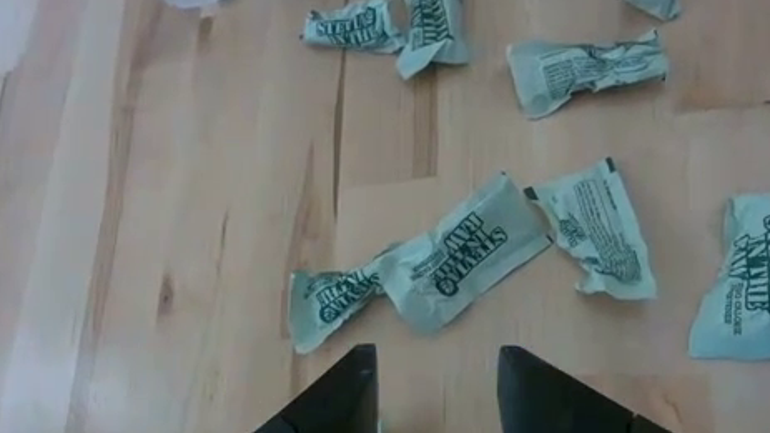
fingertip plane to the green-and-white Stevia packet at pixel (749, 327):
0.050 meters.
the green-and-white Stevia packet at pixel (749, 327) L-R distance from jaws:
Right: 0.098 meters.
